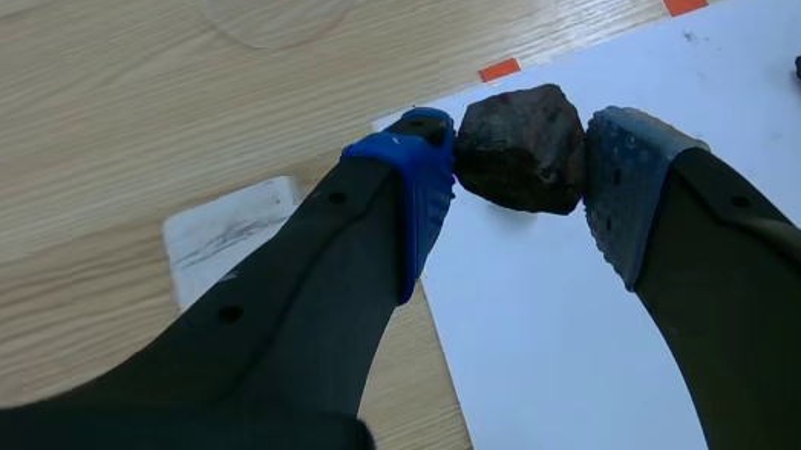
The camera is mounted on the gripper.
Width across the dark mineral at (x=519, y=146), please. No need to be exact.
It's about 1 inch across.

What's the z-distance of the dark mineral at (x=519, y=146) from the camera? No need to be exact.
It's about 5 inches away.

